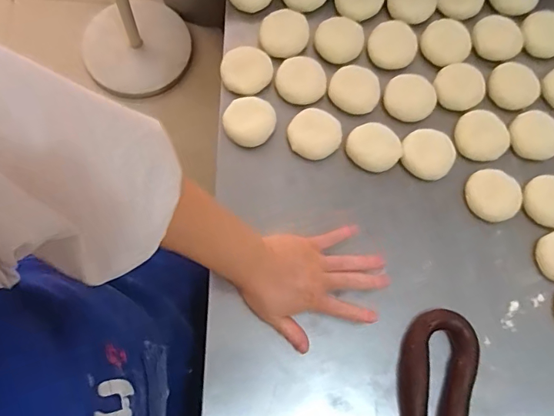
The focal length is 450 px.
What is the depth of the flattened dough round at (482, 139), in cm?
60.2
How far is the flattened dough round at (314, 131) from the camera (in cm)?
59.4
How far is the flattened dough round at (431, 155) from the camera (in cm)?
59.3
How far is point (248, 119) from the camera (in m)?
0.587
